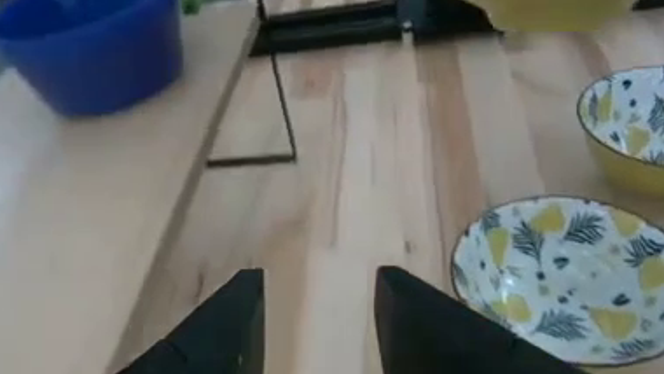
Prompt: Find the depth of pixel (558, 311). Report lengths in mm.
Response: Roughly 356 mm.

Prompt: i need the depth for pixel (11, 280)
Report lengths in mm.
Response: Roughly 238 mm.

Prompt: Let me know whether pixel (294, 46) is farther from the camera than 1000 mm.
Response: No.

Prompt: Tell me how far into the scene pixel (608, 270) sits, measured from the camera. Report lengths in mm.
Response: Roughly 355 mm.

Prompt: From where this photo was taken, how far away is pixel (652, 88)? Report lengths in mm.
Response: Roughly 455 mm.

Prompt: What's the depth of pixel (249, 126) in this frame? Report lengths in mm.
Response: Roughly 580 mm.

